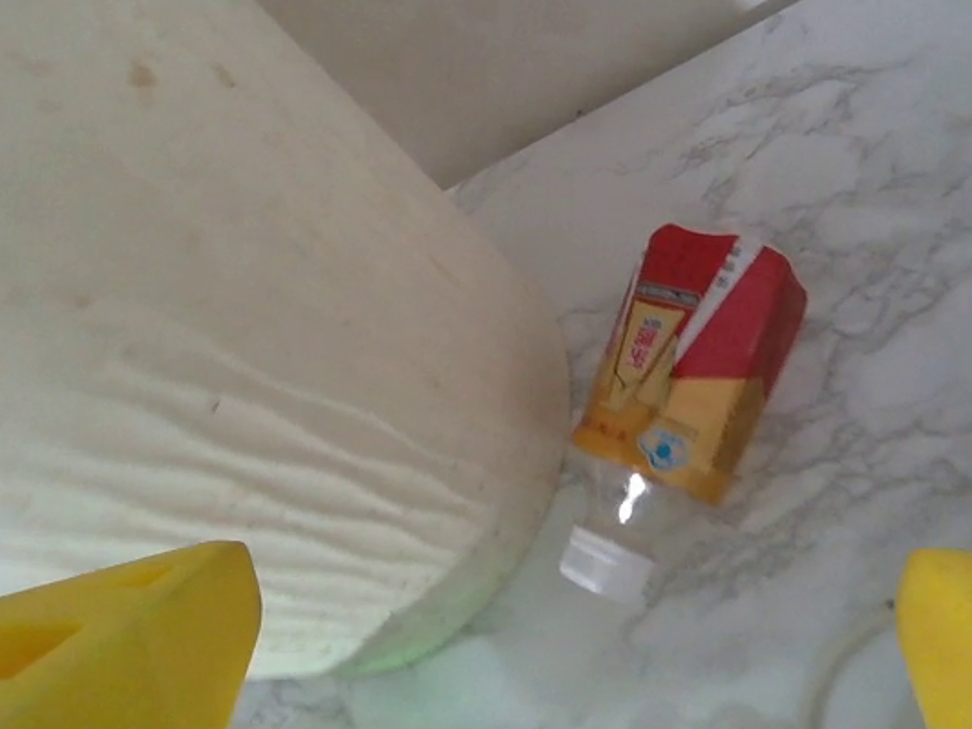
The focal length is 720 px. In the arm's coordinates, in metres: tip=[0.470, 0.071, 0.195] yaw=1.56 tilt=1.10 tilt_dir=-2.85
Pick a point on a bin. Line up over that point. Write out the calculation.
Bin: pixel (229, 375)
Spot straight below the gripper: (869, 698)
Error right in the image ≈ -0.106 m
Error up in the image ≈ 0.062 m
Image right, in the arm's axes = (cos(yaw), sin(yaw)) = (cos(1.56), sin(1.56)) = (0.011, 1.000)
Image up, in the arm's axes = (-sin(yaw), cos(yaw)) = (-1.000, 0.011)
Move = error right × image right + error up × image up = -0.106 × (0.011, 1.000) + 0.062 × (-1.000, 0.011) = (-0.063, -0.105) m
Goal = tip + move = (0.470, 0.071) + (-0.063, -0.105) = (0.407, -0.034) m
Distance to move = √((-0.063)² + (-0.105)²) = 0.122 m
Lined up to begin with (within 0.02 m)? 0.122 ≥ 0.02, so no
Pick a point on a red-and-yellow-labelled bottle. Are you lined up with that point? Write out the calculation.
Red-and-yellow-labelled bottle: pixel (693, 364)
Spot straight below the gripper: (869, 698)
Error right in the image ≈ -0.025 m
Error up in the image ≈ 0.095 m
Image right, in the arm's axes = (cos(yaw), sin(yaw)) = (cos(1.56), sin(1.56)) = (0.011, 1.000)
Image up, in the arm's axes = (-sin(yaw), cos(yaw)) = (-1.000, 0.011)
Move = error right × image right + error up × image up = -0.025 × (0.011, 1.000) + 0.095 × (-1.000, 0.011) = (-0.095, -0.024) m
Goal = tip + move = (0.470, 0.071) + (-0.095, -0.024) = (0.375, 0.047) m
Distance to move = √((-0.095)² + (-0.024)²) = 0.098 m
Lined up (within 0.02 m)? 0.098 ≥ 0.02, so no
